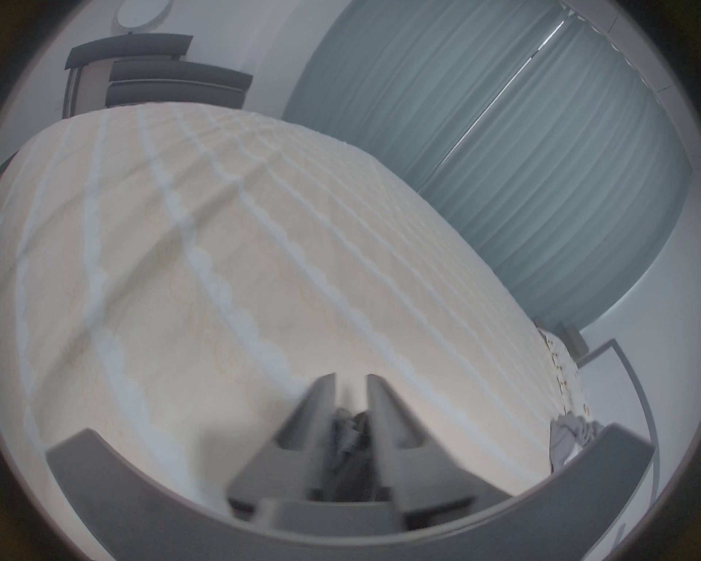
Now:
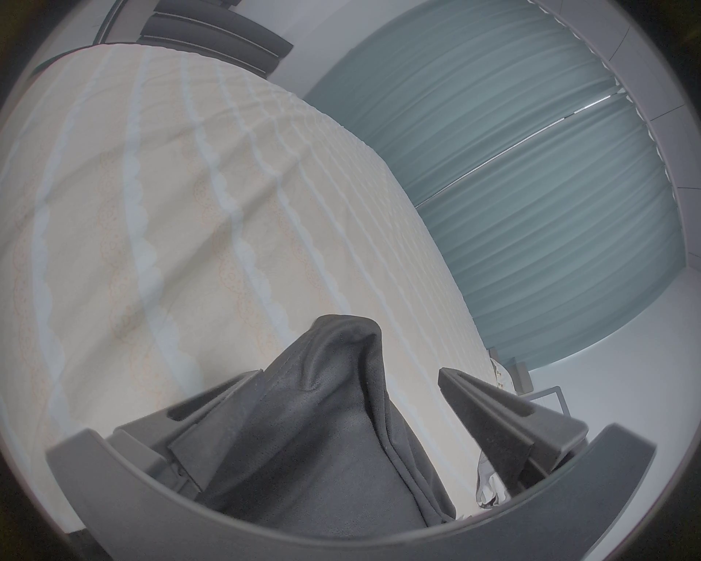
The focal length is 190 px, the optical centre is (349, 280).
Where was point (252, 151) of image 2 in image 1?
[211, 165]
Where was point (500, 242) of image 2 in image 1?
[514, 202]
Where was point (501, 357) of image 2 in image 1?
[548, 325]
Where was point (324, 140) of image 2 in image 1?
[297, 145]
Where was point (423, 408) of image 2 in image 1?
[474, 406]
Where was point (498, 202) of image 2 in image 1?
[499, 162]
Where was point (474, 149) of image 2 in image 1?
[457, 117]
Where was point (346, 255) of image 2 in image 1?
[335, 243]
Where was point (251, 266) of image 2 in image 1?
[206, 272]
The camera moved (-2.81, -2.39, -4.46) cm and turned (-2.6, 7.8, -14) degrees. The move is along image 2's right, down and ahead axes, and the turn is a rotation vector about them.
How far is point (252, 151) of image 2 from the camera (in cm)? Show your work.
Match in image 1: (211, 165)
Lens distortion: too large to triangulate
Estimated depth ≈ 19.0 cm
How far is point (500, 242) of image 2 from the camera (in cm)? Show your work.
Match in image 1: (514, 202)
Lens distortion: too large to triangulate
Estimated depth ≈ 111.0 cm
